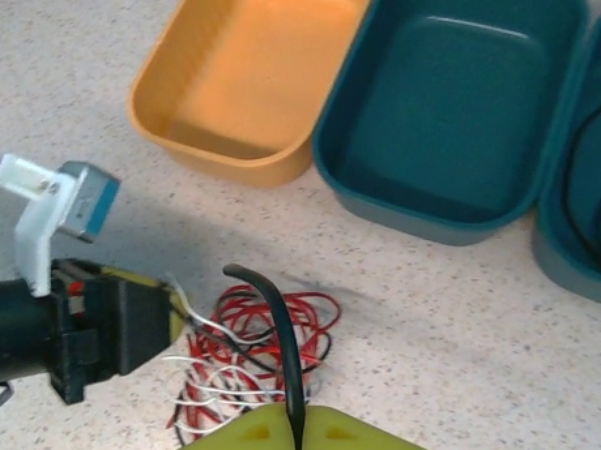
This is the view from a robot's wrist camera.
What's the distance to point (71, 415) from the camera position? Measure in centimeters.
I'd say 39.1 cm.

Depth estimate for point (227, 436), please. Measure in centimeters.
Approximately 7.7 cm.

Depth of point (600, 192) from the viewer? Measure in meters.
Approximately 0.404 m.

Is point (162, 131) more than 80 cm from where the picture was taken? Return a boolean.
False

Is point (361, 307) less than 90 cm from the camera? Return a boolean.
True

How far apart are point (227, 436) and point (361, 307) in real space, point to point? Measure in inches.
They're about 12.8 in apart.

